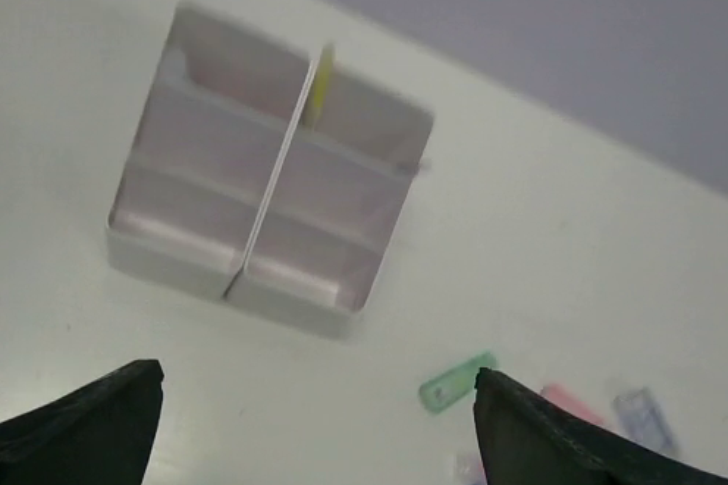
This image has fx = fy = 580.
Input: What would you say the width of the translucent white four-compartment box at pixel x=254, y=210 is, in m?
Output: 0.190 m
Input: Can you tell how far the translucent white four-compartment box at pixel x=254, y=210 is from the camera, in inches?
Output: 15.8 in
